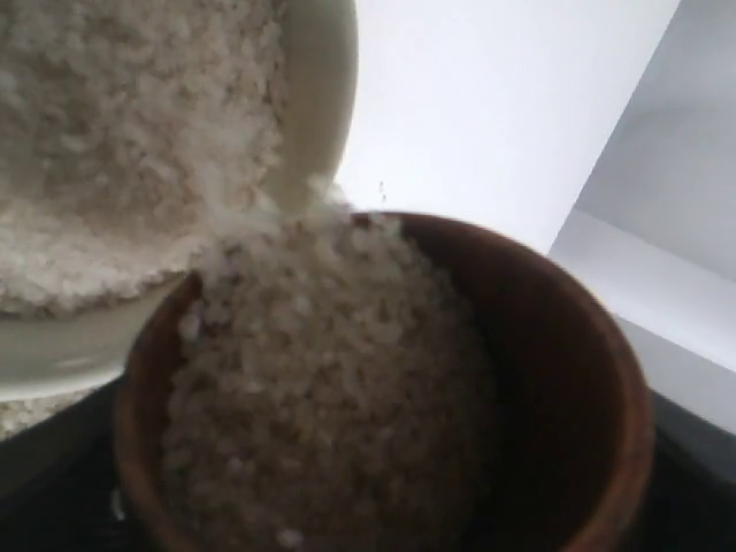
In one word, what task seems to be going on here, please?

Pouring

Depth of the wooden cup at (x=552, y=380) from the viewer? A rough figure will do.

9 cm

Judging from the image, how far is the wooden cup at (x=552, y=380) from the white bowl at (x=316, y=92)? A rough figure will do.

10 cm

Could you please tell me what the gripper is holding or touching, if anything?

It appears to be holding a brown, round-rimmed cup.

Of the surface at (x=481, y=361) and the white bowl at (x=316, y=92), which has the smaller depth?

the surface at (x=481, y=361)

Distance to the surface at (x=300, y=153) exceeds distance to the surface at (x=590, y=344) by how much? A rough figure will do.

7 cm

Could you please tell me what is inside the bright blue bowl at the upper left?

The bowl at the upper left is actually whitish rather than bright blue, and it contains small pale grains.

